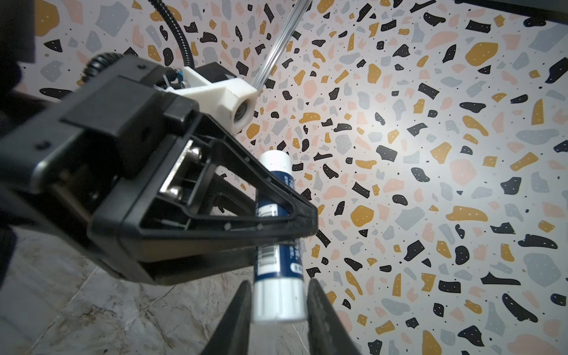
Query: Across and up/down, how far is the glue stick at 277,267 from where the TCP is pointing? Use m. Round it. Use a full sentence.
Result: Getting the TCP in line with the glue stick at 277,267 takes 0.00 m to the right and 0.01 m up.
